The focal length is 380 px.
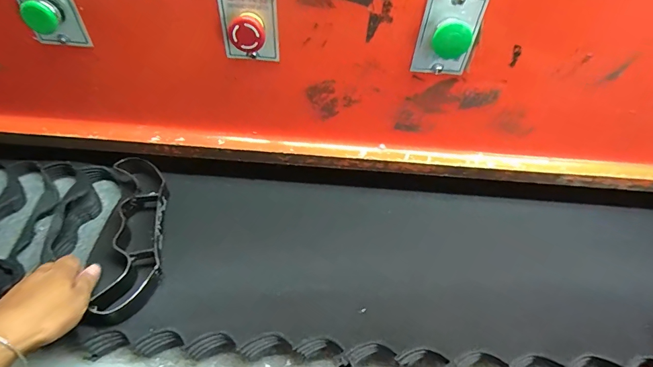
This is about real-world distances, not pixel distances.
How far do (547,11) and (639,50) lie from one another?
0.117 meters

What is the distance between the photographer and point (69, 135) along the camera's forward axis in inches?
20.23

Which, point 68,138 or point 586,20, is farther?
point 68,138

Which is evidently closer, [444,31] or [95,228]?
[444,31]

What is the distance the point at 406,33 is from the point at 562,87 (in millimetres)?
203

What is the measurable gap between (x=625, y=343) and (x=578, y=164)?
23.7 cm

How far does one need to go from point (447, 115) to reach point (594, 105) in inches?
6.82

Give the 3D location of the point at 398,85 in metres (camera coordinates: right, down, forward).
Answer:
(0.086, -0.117, 0.458)

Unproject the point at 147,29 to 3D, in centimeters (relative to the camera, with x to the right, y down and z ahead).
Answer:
(-21.2, -18.2, 45.3)

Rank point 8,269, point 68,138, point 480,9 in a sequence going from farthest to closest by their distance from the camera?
point 68,138, point 8,269, point 480,9

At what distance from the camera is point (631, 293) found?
51.0cm

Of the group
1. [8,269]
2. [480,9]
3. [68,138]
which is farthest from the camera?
[68,138]

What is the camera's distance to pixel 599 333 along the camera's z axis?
0.504 metres

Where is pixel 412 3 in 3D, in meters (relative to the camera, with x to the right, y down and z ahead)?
(0.087, -0.180, 0.383)

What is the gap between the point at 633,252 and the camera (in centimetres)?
52.9

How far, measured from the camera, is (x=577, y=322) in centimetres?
51.4

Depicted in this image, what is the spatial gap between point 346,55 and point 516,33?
18.0 cm

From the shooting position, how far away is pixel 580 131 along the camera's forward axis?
0.496 m

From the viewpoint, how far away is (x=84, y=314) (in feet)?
1.320

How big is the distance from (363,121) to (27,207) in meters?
0.478

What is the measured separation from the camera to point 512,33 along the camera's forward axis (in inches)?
15.76

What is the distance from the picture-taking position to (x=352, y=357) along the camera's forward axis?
401 millimetres

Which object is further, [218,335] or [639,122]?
[639,122]
